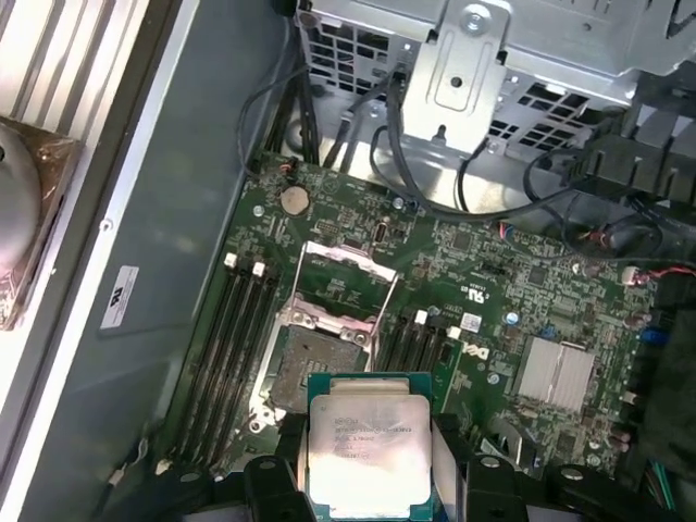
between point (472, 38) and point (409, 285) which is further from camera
point (409, 285)

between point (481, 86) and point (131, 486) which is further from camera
point (131, 486)

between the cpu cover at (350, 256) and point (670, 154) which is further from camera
the cpu cover at (350, 256)

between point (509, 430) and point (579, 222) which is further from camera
point (579, 222)

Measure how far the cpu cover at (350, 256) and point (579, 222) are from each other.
17.2 centimetres

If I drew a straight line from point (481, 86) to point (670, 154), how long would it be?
11.2 centimetres

